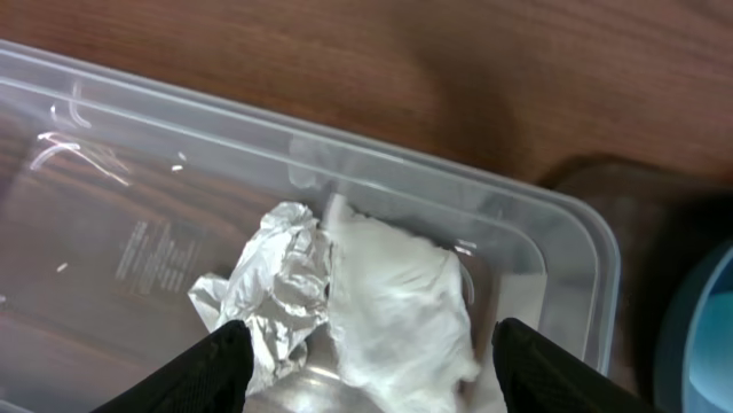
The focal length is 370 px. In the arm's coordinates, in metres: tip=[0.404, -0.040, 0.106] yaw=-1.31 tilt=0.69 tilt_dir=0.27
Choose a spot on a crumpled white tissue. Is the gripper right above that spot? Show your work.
Crumpled white tissue: pixel (389, 299)
Going straight down, the gripper lands at: (367, 319)
Gap right in the image ≈ 0.011 m
Gap up in the image ≈ 0.010 m
Image right, in the arm's axes = (cos(yaw), sin(yaw)) = (cos(-1.31), sin(-1.31)) = (0.258, -0.966)
Image up, in the arm's axes = (-sin(yaw), cos(yaw)) = (0.966, 0.258)
Move = gap right × image right + gap up × image up = 0.011 × (0.258, -0.966) + 0.010 × (0.966, 0.258) = (0.012, -0.008) m
Goal = tip + move = (0.404, -0.040) + (0.012, -0.008) = (0.416, -0.048) m
Distance to move = √(0.012² + (-0.008)²) = 0.014 m
Lined up (within 0.02 m)? 0.014 < 0.02, so yes
